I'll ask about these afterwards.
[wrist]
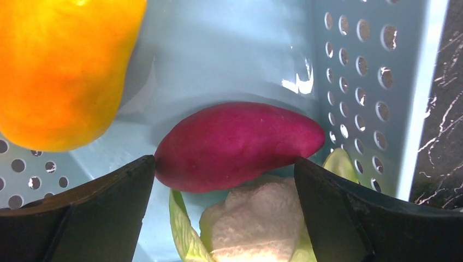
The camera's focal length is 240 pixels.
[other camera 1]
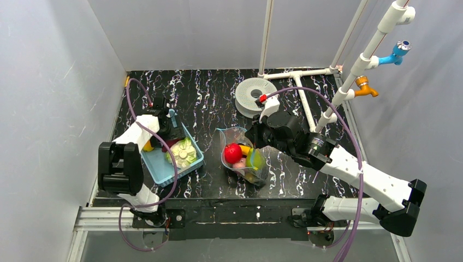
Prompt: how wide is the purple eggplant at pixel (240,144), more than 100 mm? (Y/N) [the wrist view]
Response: N

